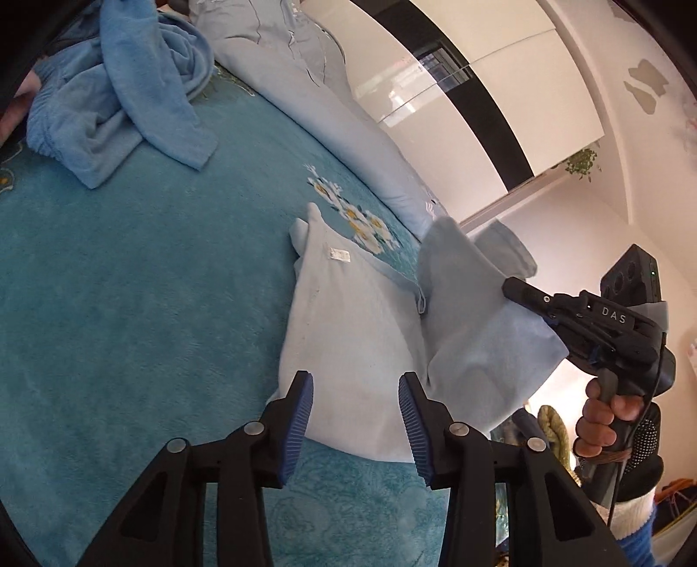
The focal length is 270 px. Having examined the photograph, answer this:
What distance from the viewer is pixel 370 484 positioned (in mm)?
176

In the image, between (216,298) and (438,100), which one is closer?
(216,298)

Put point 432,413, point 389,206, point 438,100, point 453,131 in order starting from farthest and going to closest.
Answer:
point 453,131
point 438,100
point 389,206
point 432,413

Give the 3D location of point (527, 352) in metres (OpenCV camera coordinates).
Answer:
(0.152, 0.039, 0.195)

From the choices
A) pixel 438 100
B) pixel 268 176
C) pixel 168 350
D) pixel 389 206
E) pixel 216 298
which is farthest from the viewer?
pixel 438 100

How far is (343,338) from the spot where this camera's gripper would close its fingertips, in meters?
0.081

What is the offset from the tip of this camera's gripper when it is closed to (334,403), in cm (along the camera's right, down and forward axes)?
(-1.3, 3.3, 4.9)

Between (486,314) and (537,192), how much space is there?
13.072ft

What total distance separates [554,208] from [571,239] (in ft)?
2.111

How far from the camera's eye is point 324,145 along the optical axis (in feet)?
1.616

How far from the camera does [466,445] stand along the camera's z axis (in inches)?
2.59

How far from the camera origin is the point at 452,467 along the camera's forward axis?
6.3 centimetres

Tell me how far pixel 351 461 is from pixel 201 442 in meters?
0.112

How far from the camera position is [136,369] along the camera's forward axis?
3.83 inches

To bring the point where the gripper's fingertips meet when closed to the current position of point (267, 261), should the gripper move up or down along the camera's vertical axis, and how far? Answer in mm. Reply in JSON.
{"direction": "up", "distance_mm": 73}

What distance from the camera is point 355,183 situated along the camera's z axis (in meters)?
0.522

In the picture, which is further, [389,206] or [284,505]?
[389,206]

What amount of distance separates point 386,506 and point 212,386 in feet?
0.541

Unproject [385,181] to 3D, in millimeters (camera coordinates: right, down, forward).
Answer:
(74, -285, 559)

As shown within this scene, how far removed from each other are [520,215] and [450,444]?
391.1cm

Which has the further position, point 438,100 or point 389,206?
point 438,100

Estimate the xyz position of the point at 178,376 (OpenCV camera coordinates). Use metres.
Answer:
(-0.092, 0.036, 0.115)

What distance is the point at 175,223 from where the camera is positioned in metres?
0.153

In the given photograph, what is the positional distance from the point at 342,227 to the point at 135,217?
0.282 meters

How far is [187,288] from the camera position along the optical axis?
0.143 metres

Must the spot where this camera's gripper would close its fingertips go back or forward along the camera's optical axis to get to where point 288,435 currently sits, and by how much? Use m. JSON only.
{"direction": "back", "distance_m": 0.056}

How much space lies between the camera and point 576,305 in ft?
0.468
